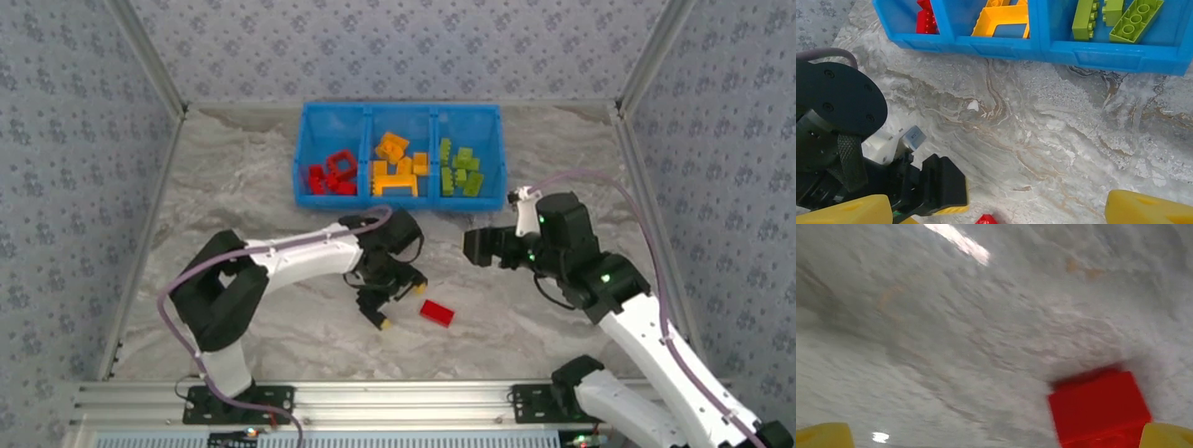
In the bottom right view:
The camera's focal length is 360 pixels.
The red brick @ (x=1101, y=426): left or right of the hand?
Right.
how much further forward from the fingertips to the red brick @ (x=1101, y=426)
20 mm.
